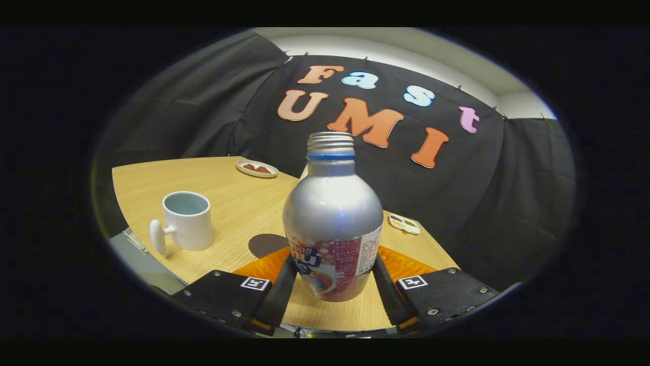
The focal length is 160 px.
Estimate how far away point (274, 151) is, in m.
1.023
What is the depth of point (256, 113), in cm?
99.3
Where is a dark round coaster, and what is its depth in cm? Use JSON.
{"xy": [265, 244], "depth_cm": 29.2}
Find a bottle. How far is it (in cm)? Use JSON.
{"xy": [332, 214], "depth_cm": 8.8}
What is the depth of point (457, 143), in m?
0.742
